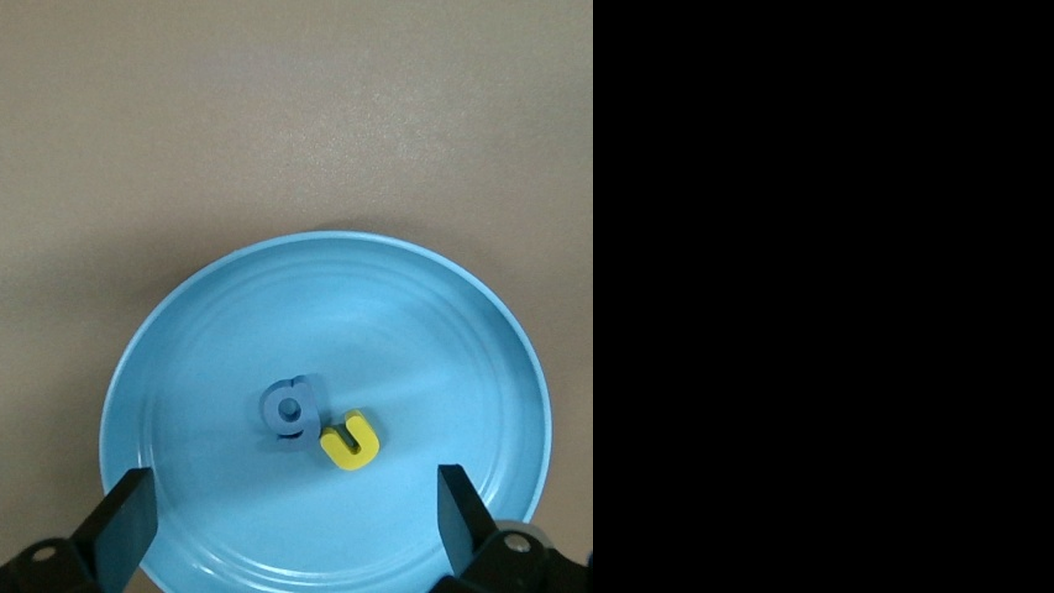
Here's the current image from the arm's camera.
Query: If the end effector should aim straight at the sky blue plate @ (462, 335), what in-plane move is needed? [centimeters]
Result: right 7.2 cm / up 3.6 cm
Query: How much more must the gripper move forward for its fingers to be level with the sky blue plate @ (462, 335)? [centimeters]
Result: around 5.8 cm
